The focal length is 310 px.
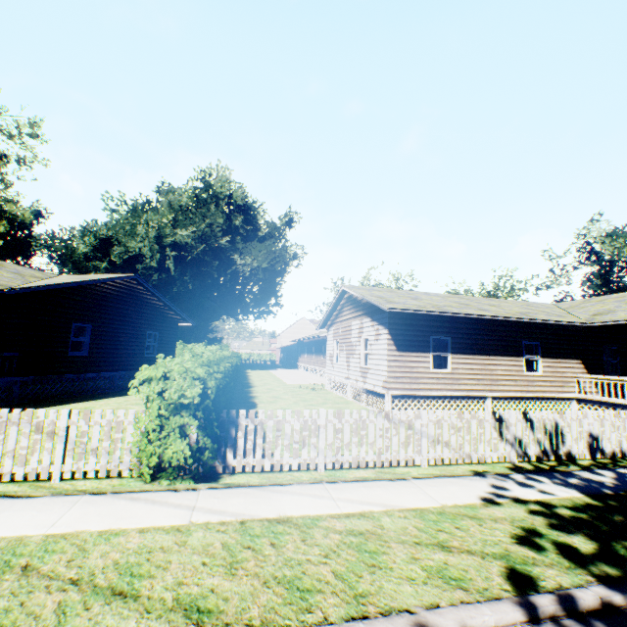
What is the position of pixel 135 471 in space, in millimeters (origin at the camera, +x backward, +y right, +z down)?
(-5883, -3337, 2969)

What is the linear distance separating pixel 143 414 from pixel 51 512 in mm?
1920

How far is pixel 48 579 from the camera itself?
3230 mm

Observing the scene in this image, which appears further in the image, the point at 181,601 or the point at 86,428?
the point at 86,428

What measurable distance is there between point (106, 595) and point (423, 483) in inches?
206

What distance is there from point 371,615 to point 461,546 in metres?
1.83

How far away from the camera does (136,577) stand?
331 centimetres

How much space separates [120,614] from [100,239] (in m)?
41.4

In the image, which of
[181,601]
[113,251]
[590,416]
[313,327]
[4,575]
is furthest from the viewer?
[313,327]

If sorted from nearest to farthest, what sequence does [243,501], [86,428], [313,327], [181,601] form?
1. [181,601]
2. [243,501]
3. [86,428]
4. [313,327]

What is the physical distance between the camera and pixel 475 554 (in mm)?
3949

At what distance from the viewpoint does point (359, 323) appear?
17.2m

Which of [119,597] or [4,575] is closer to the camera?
[119,597]

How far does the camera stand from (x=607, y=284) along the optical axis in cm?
7475

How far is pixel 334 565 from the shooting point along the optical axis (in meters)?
3.62

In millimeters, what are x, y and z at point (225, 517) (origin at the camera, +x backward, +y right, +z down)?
(-4578, -1280, 2983)

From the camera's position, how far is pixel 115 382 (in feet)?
58.0

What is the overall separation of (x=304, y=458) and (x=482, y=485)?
11.7ft

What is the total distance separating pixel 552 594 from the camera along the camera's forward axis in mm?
3314

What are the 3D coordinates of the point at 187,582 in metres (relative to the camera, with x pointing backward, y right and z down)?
(-3.27, -1.31, 2.80)

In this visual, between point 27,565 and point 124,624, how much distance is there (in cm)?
161

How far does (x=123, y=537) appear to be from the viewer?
3998mm

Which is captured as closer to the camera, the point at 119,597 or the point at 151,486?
the point at 119,597
